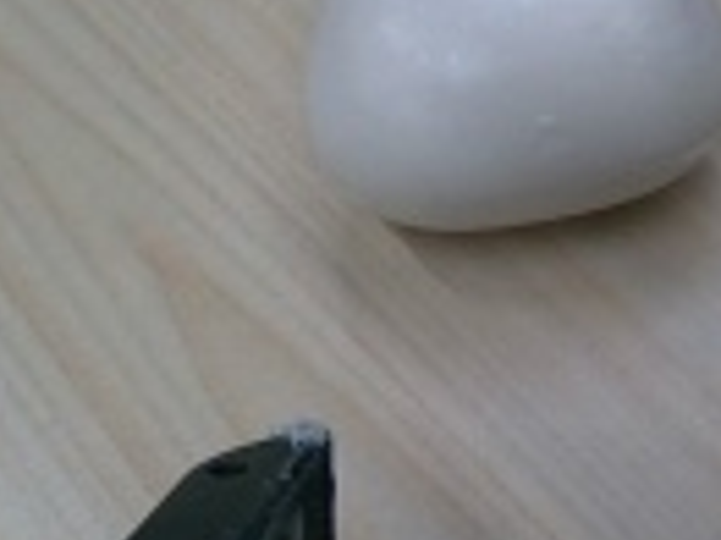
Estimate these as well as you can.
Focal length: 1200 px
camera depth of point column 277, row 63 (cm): 17.6
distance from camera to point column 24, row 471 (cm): 15.1
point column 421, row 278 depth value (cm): 15.4
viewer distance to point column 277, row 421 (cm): 14.8
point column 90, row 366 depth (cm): 15.7
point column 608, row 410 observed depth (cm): 13.9
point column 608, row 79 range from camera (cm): 13.5
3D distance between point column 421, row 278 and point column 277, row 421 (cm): 2.5
